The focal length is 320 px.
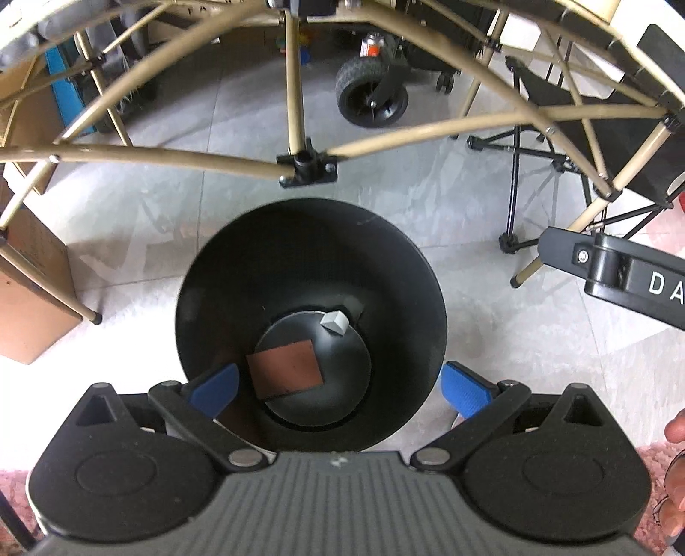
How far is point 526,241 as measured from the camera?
0.588 meters

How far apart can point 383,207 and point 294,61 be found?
399mm

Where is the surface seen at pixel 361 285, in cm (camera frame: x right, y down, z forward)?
(2.6, -0.1, 39.3)

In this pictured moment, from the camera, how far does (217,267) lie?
0.277 meters

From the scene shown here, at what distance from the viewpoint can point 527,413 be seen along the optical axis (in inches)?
3.11

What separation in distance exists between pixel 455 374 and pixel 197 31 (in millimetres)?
225

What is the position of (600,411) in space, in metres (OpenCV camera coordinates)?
(0.076, 0.037, 0.065)

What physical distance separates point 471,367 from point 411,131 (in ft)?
1.384

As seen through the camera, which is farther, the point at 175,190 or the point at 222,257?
the point at 175,190

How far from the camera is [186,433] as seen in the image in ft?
0.219

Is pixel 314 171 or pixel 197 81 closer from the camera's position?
pixel 314 171

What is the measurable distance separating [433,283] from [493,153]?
0.687m

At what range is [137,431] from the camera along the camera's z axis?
0.200 ft

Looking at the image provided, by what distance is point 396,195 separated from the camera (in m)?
0.643

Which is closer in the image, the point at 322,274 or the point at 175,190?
the point at 322,274

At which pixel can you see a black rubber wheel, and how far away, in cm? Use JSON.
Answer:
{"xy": [371, 96], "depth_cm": 62.6}

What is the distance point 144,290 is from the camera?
20.30 inches

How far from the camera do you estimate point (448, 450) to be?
0.205 feet
